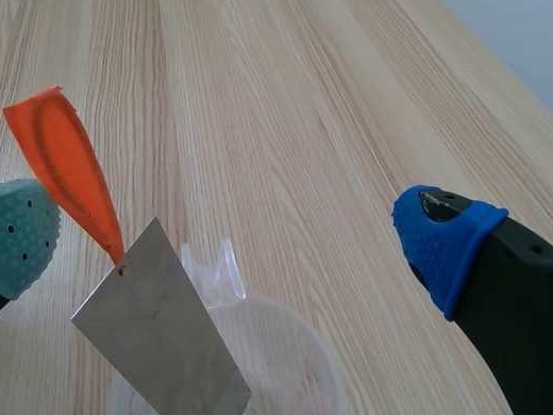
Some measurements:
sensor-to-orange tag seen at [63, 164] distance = 9.7 centimetres
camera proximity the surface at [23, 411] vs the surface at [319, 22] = the surface at [23, 411]
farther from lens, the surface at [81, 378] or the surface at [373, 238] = the surface at [373, 238]
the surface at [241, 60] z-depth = 45.7 centimetres
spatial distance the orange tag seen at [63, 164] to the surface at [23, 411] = 20.7 centimetres
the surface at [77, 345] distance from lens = 25.8 centimetres
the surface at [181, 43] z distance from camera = 46.9 centimetres
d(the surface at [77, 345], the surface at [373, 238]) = 21.9 centimetres
